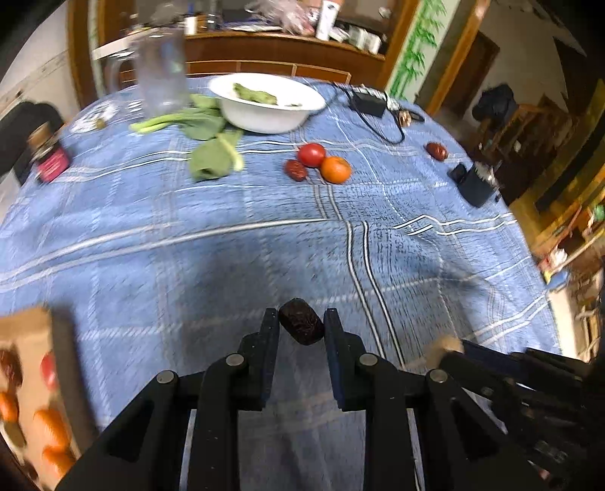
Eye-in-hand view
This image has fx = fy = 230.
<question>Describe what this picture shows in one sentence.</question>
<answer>A black gripper holds a dark, wrinkled, date-like fruit above a table with a blue cloth, where a white bowl, leafy greens, small red and orange fruits, a clear jug and a cardboard box of produce are also seen.</answer>
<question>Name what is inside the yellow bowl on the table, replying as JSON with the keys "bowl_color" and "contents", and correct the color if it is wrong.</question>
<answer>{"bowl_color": "white, not yellow", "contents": "a green leafy vegetable"}</answer>
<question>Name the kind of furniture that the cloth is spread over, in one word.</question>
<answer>Table</answer>
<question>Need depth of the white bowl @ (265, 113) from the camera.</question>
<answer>22.5 cm.</answer>
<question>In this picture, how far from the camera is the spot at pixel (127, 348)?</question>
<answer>Close to 12.4 cm.</answer>
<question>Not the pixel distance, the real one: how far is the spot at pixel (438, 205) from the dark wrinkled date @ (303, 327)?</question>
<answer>26.1 cm</answer>
